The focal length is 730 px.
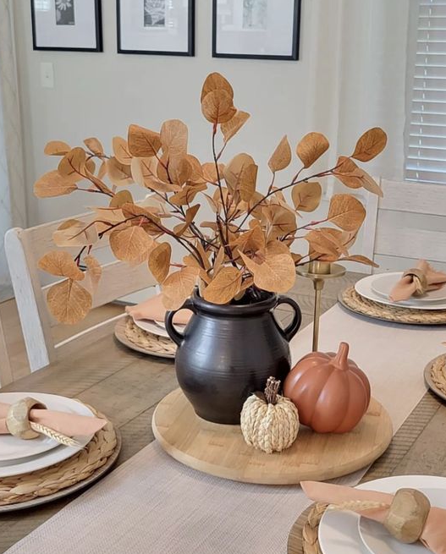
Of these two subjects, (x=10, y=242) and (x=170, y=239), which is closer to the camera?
(x=10, y=242)

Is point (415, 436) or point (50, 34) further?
point (50, 34)

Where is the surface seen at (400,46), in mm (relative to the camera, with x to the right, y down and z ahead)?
(638, -830, 2562)

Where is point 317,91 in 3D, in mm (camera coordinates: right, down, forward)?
(359, -702, 2720)

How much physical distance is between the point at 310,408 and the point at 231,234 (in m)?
0.25

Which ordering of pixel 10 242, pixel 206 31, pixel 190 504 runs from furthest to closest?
pixel 206 31 > pixel 10 242 > pixel 190 504

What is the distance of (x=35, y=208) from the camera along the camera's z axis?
383cm

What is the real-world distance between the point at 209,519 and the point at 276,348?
24 centimetres

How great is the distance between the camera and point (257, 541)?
0.79m

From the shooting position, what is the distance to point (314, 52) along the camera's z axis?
8.80 ft

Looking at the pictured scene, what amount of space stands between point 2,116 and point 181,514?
3120 mm

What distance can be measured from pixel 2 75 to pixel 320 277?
9.72 feet

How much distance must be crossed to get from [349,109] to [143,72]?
1040 millimetres

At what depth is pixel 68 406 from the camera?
1035 mm

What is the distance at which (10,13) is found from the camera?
11.6 feet

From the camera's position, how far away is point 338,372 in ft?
3.10

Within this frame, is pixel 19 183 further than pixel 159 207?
Yes

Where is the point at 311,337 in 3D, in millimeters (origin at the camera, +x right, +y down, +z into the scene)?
(167, 114, 1366)

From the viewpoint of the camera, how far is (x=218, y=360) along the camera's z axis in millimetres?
948

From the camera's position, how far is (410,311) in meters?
1.47

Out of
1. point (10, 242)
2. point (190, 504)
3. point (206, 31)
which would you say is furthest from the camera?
point (206, 31)

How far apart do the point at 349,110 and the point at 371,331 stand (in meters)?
1.49

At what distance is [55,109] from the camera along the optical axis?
3.56 meters
